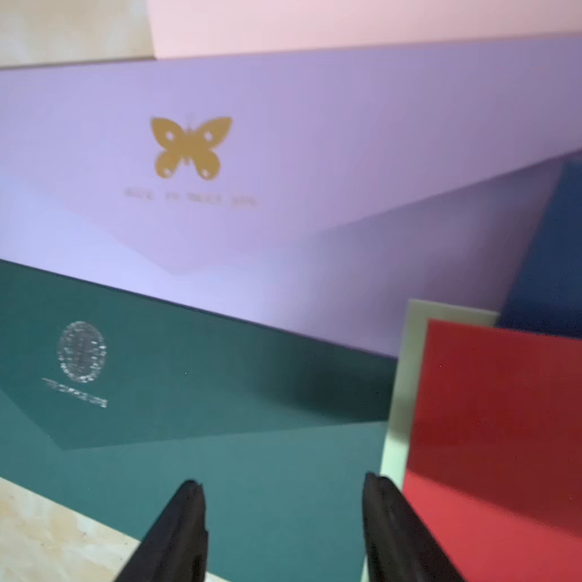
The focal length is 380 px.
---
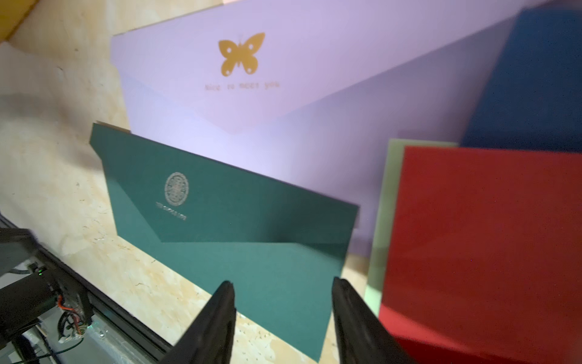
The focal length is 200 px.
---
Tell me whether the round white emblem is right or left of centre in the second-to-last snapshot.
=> left
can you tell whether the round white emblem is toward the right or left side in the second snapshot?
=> left
